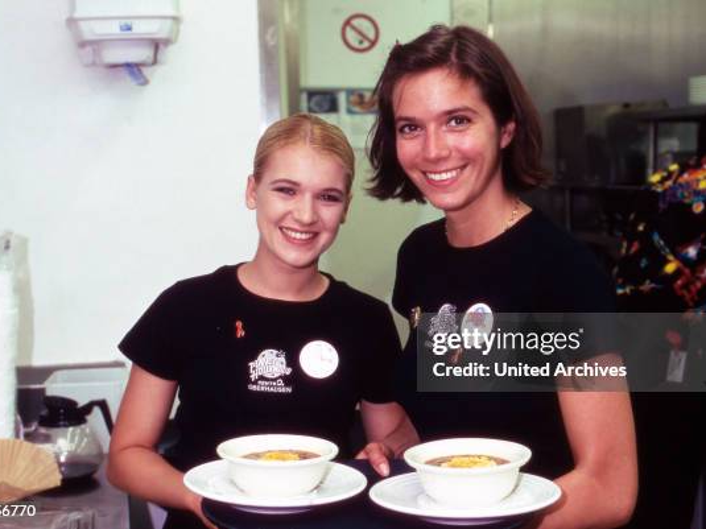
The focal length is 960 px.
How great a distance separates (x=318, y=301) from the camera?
4.83ft

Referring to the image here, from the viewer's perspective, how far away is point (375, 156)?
156 centimetres

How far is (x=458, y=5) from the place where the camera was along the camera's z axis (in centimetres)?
372

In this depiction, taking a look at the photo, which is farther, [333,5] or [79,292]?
[333,5]

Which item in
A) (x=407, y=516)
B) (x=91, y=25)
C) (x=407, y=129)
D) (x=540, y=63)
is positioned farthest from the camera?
(x=540, y=63)

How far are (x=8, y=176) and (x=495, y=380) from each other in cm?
124

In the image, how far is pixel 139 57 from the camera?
1.98 metres

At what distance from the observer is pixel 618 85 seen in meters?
5.47

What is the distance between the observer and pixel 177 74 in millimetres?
2067

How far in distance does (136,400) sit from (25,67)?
3.13 ft

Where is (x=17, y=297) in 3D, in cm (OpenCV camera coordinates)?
(-65, 6, 187)

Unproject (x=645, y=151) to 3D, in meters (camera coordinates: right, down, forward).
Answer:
(1.43, -0.55, 4.72)

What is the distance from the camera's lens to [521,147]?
4.56ft

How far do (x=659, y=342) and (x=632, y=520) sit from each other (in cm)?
83

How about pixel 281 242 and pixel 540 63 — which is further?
pixel 540 63

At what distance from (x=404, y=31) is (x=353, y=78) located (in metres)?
0.25

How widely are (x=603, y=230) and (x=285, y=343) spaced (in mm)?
3648

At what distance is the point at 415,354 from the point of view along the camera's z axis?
141 centimetres

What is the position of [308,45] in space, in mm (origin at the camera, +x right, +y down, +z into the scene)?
(-157, -767, 3368)

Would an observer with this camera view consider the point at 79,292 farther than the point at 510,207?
Yes

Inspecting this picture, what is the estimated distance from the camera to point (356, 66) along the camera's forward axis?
336 cm

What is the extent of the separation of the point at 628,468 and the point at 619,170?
372cm

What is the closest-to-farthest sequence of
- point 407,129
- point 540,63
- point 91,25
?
point 407,129 < point 91,25 < point 540,63
